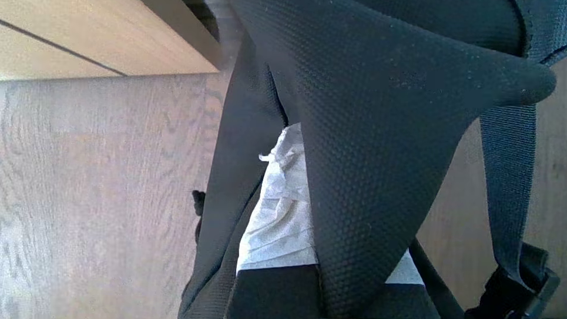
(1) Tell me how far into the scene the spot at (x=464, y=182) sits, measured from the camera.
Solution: 58.5 cm
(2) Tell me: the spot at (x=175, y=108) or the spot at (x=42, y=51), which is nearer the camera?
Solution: the spot at (x=42, y=51)
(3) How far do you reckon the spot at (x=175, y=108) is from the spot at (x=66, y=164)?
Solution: 20.3 cm
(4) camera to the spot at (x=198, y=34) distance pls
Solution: 46.8 cm
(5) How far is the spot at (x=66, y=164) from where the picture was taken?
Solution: 61.6 cm
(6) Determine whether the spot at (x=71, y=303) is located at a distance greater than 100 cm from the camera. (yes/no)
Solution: no
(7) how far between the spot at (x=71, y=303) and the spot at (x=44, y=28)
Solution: 45.9 cm
